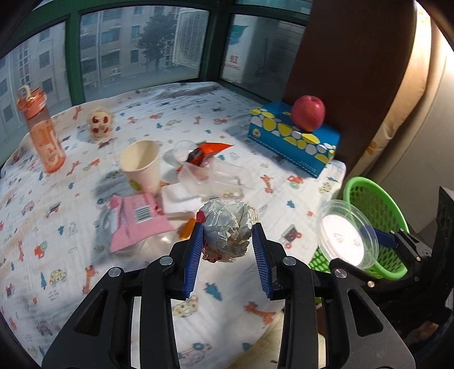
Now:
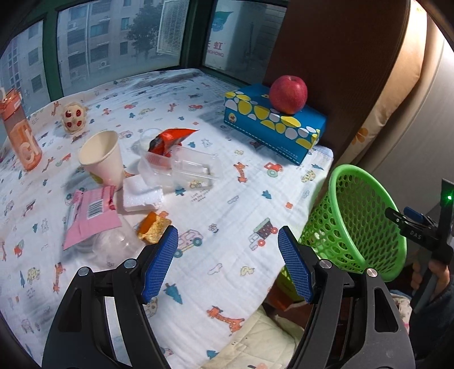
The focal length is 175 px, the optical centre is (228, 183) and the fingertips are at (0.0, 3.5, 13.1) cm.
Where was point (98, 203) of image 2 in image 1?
[145, 208]
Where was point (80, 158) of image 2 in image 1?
[120, 165]
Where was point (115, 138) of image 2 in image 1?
[156, 148]
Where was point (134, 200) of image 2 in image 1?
[174, 207]
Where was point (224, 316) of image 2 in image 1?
[259, 310]
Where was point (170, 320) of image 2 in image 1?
[210, 317]
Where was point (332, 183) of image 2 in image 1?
[346, 194]
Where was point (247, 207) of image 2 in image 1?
[275, 215]
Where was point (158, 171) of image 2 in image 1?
[197, 181]
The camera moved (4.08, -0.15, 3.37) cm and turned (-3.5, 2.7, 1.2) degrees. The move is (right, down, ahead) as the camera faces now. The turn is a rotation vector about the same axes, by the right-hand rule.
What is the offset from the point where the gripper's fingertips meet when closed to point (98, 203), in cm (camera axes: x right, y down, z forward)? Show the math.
Match in image 1: (145, 208)
Lens distortion: too large to triangulate
Depth by eye ≈ 16.5 cm
Right of the camera ≈ -15.4 cm
Down from the camera ≈ 2.3 cm
From the fingertips = (right, down, depth) − fingertips = (-15.4, 2.3, 16.5) − (0.0, 3.5, 13.1) = (-15.4, -1.2, 3.4) cm
Between the fingers? no
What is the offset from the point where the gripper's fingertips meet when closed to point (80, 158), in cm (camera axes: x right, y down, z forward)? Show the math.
Match in image 1: (120, 165)
Lens distortion: too large to triangulate
Depth by eye ≈ 18.0 cm
Right of the camera ≈ -21.0 cm
Down from the camera ≈ -3.5 cm
From the fingertips = (right, down, depth) − fingertips = (-21.0, -3.5, 18.0) − (0.0, 3.5, 13.1) = (-21.0, -7.0, 4.9) cm
Between the fingers? no
